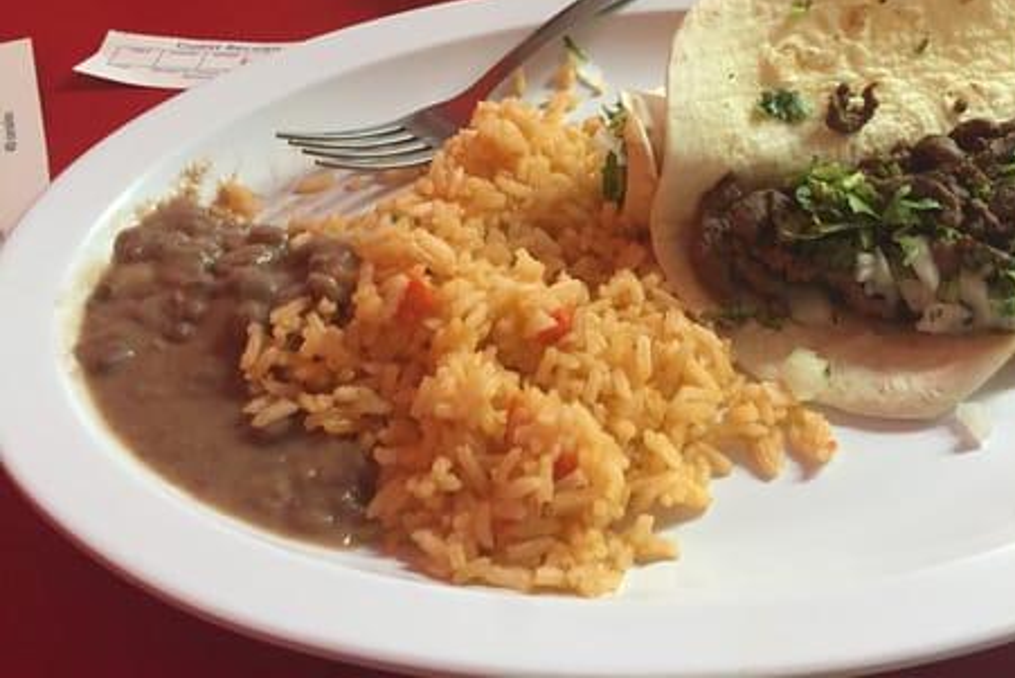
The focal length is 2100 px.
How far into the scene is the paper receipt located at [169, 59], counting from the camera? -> 72.2 cm
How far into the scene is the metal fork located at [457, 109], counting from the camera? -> 65.6 cm
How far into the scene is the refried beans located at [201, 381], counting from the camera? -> 55.9 cm
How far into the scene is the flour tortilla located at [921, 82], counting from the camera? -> 60.4 cm
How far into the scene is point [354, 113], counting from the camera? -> 65.6 cm
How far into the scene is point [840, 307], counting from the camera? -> 58.4 cm
